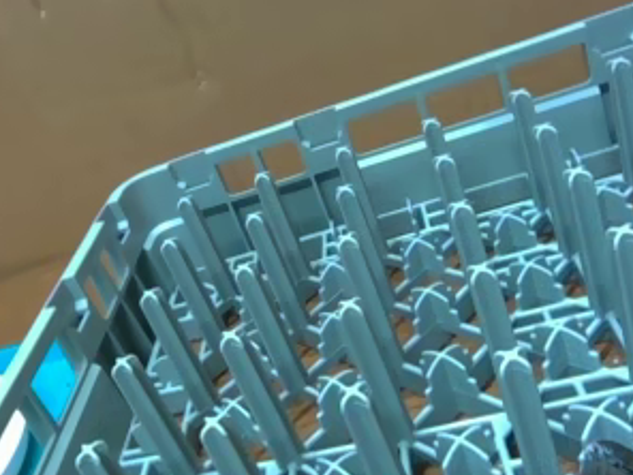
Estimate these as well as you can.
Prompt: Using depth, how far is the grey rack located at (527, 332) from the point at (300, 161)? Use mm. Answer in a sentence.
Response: The estimated distance from the point at (300, 161) to the grey rack located at (527, 332) is 217 mm.

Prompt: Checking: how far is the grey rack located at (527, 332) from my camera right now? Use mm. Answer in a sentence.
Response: The distance between the lens and the grey rack located at (527, 332) is 344 mm.

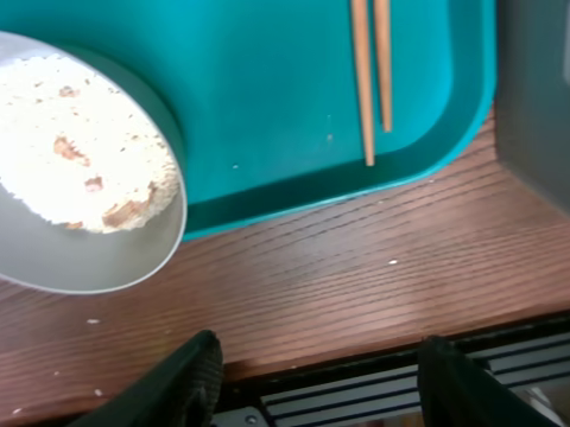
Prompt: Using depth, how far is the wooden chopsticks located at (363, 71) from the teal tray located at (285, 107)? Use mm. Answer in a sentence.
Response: The estimated distance from the teal tray located at (285, 107) to the wooden chopsticks located at (363, 71) is 42 mm.

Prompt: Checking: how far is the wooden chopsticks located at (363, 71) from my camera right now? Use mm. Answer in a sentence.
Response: The distance between the lens and the wooden chopsticks located at (363, 71) is 178 mm.

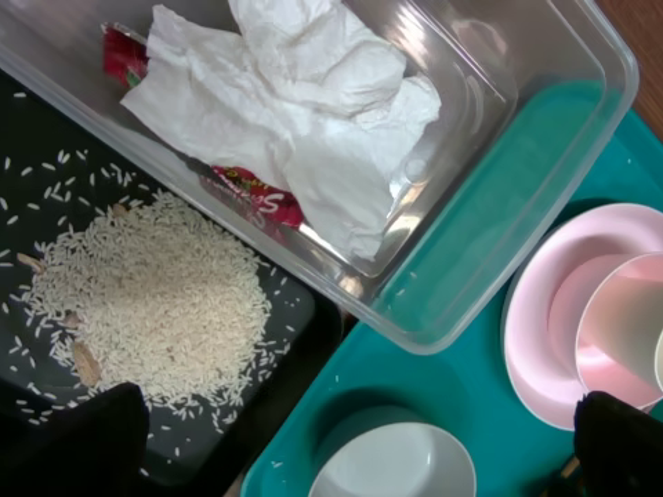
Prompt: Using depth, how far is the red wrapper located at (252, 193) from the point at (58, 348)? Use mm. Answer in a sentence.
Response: The estimated distance from the point at (58, 348) to the red wrapper located at (252, 193) is 151 mm.

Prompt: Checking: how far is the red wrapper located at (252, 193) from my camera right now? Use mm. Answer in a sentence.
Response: The distance between the lens and the red wrapper located at (252, 193) is 259 mm.

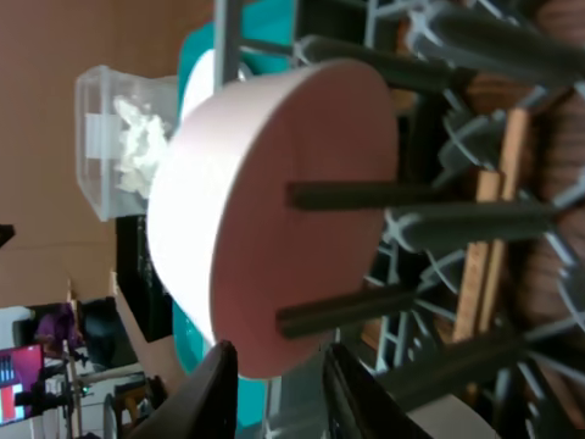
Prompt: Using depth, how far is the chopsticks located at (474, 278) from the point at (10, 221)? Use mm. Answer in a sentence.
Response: The estimated distance from the point at (10, 221) to the chopsticks located at (474, 278) is 997 mm.

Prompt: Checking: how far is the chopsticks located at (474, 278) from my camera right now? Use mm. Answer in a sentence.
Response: The distance between the lens and the chopsticks located at (474, 278) is 158 mm.

